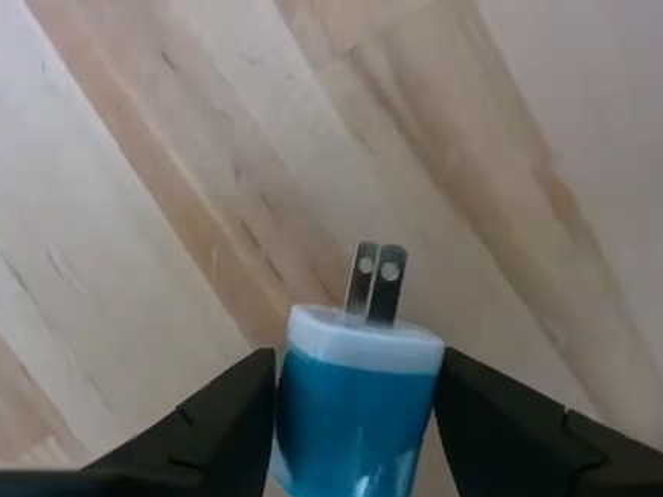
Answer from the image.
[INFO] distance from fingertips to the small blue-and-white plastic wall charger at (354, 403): 2.1 cm
